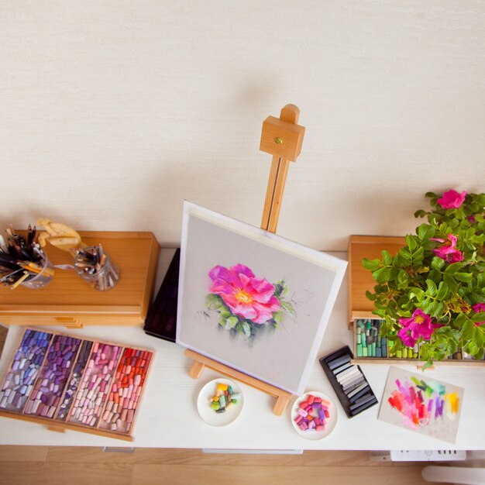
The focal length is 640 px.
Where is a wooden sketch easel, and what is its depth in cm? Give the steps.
Position in the image: (283, 153)
Opposite edges: (241, 379), (287, 104)
Size in the image = √((287 - 241)² + (379 - 104)²) = 279 px
Actual size ≈ 55.4 cm
Distance = focal length · actual size / size in the image = 640 · 55.4 / 279 = 127.1 cm
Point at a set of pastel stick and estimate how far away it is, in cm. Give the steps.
Position in the image: (386, 345)
Opposite edges: (354, 335), (478, 360)
Size in the image = √((478 - 354)² + (360 - 335)²) = 126 px
Actual size ≈ 34.0 cm
Distance = focal length · actual size / size in the image = 640 · 34.0 / 126 = 172.7 cm
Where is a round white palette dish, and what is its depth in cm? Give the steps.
Position in the image: (212, 413)
Opposite edges: (215, 379), (220, 425)
Size in the image = √((220 - 215)² + (425 - 379)²) = 46 px
Actual size ≈ 12.4 cm
Distance = focal length · actual size / size in the image = 640 · 12.4 / 46 = 172.5 cm
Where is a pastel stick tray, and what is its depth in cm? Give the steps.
Position in the image: (346, 389)
Opposite edges: (332, 352), (363, 410)
Size in the image = √((363 - 332)² + (410 - 352)²) = 66 px
Actual size ≈ 17.3 cm
Distance = focal length · actual size / size in the image = 640 · 17.3 / 66 = 167.8 cm
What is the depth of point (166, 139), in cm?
141.0
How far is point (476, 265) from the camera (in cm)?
138.6
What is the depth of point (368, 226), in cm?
170.4
